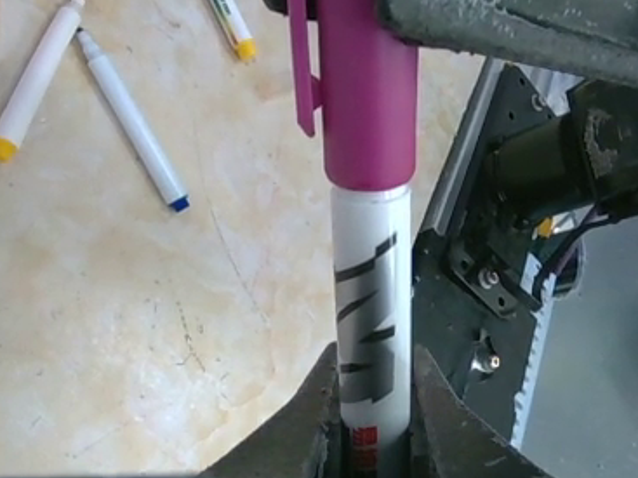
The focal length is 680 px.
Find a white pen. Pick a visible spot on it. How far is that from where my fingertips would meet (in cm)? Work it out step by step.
Where the fingertips would meet: pixel (380, 363), depth ≈ 14.9 cm
White pen: pixel (155, 162), depth ≈ 29.0 cm
Forward = object depth - fingertip depth = 29.0 - 14.9 = 14.1 cm
Right of the fingertips ≈ -9.5 cm
Down from the fingertips ≈ -6.8 cm
Distance = sqrt(forward^2 + right^2 + down^2) = sqrt(14.1^2 + (-9.5)^2 + (-6.8)^2) = 18.3 cm
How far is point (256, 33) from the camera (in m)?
0.353
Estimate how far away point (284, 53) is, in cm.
36.5
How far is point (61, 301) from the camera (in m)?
0.258
